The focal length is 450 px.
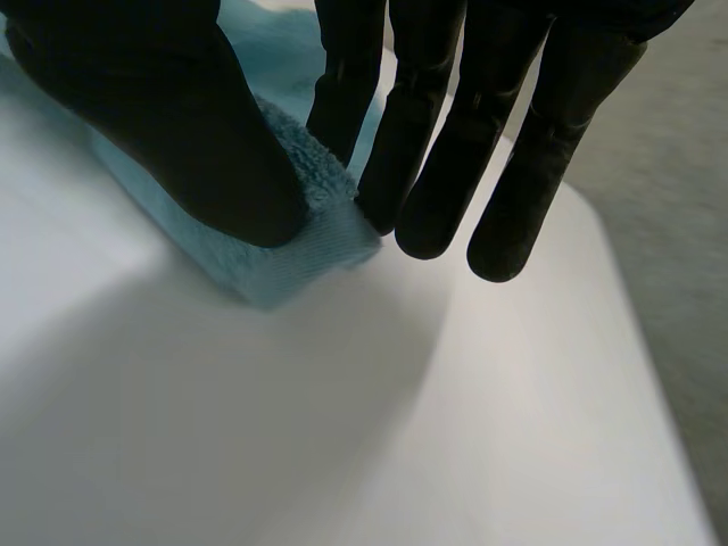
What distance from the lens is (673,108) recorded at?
525mm

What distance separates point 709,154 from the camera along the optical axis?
53.5 cm

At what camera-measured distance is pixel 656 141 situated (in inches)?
21.51

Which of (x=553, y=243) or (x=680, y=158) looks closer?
(x=553, y=243)

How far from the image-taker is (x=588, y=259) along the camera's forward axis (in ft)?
1.366

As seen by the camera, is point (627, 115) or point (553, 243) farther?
point (627, 115)

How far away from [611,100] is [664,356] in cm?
39.4

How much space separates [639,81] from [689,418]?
20.93 inches

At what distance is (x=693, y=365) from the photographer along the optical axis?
664mm

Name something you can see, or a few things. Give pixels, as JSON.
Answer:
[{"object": "towel", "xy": [307, 245]}]

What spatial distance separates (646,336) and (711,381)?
12.0 cm

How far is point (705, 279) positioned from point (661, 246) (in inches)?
3.00

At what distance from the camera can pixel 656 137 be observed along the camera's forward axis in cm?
54.4

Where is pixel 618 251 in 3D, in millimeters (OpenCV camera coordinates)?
(361, -24, 622)

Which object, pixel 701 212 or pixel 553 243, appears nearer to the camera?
pixel 553 243

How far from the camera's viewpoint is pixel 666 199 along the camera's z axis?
572 millimetres

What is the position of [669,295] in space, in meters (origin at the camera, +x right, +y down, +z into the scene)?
(0.437, 0.037, 0.628)

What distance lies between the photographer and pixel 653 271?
2.032ft
